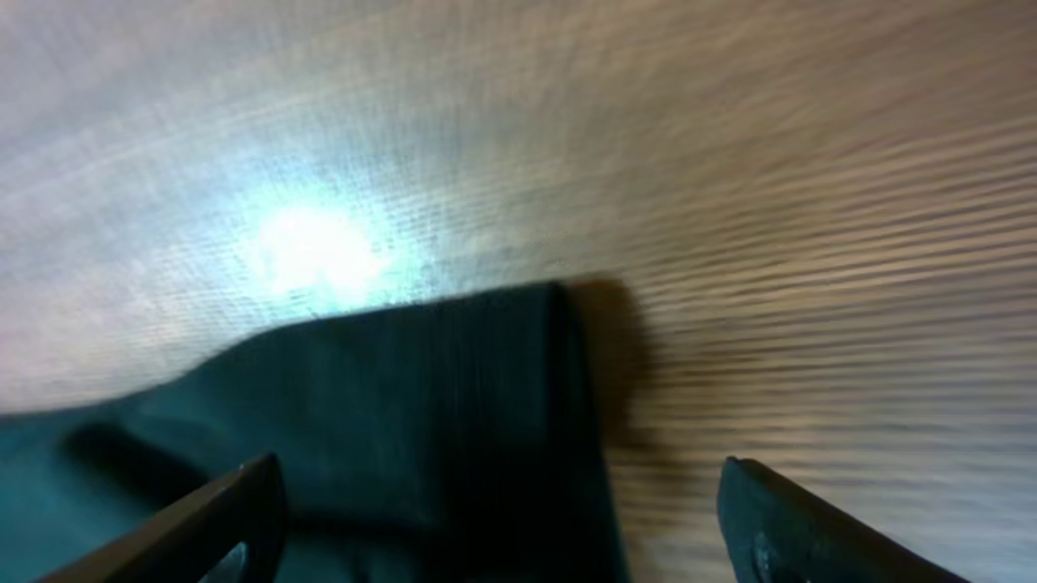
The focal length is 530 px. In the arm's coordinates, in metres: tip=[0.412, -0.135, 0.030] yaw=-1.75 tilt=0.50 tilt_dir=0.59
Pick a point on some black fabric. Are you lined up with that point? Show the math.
Black fabric: at (415, 405)
Going straight down, the gripper lands at: (565, 422)
Error right in the picture: about -0.042 m
Error up in the picture: about -0.002 m
Picture right, in the arm's axes = (cos(yaw), sin(yaw)) = (cos(-1.75), sin(-1.75)) = (-0.178, -0.984)
Picture up, in the arm's axes = (-sin(yaw), cos(yaw)) = (0.984, -0.178)
Move = error right * picture right + error up * picture up = -0.042 * (-0.178, -0.984) + (-0.002) * (0.984, -0.178) = (0.006, 0.042) m
Target = tip + move = (0.412, -0.135) + (0.006, 0.042) = (0.418, -0.093) m
Distance to move = sqrt(0.006^2 + 0.042^2) = 0.042 m
Lined up (within 0.02 m)? 0.042 >= 0.02, so no
